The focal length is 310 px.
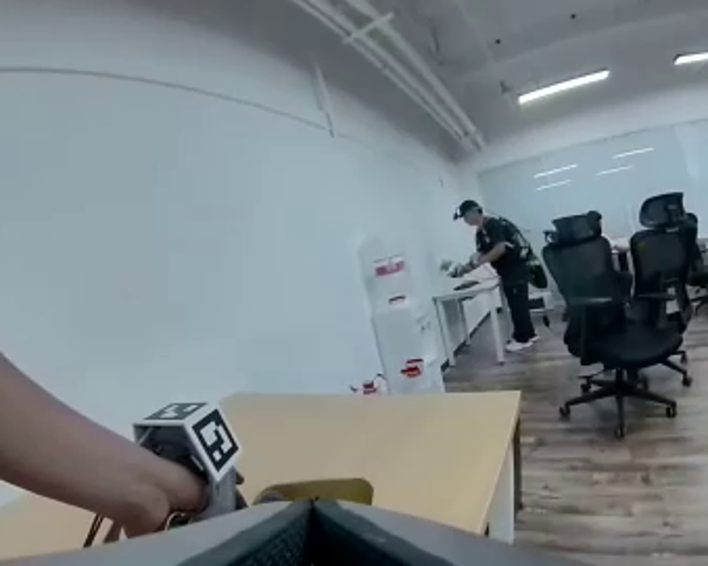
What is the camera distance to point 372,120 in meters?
2.627

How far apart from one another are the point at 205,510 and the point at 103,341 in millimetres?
808

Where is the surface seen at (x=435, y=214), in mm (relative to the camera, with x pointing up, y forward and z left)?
(747, 3414, -872)

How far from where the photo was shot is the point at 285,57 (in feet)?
5.965

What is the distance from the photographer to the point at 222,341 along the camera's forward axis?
43.25 inches

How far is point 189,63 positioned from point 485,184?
13.616 ft

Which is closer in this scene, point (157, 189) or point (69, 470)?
point (69, 470)

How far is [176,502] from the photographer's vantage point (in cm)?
19.9

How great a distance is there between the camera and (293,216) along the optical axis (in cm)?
157.5

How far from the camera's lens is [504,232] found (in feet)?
9.266

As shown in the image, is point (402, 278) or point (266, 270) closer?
point (266, 270)

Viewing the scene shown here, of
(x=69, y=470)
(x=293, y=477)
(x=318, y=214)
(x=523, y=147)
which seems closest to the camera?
(x=69, y=470)

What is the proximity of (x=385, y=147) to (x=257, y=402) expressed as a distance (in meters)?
2.423

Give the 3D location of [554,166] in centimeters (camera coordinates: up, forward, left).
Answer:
(164.4, 397.4, -270.5)

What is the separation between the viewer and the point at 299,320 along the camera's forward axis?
1.456m

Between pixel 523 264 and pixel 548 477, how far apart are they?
2.071m

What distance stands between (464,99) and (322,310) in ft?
14.156

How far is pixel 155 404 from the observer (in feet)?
2.736

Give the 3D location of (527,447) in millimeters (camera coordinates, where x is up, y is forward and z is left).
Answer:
(-787, 1360, -892)

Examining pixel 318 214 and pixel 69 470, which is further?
pixel 318 214

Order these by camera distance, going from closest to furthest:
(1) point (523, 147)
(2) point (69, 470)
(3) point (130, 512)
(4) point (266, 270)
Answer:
(2) point (69, 470)
(3) point (130, 512)
(4) point (266, 270)
(1) point (523, 147)

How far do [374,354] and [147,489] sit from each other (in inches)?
70.37

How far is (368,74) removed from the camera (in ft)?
9.222
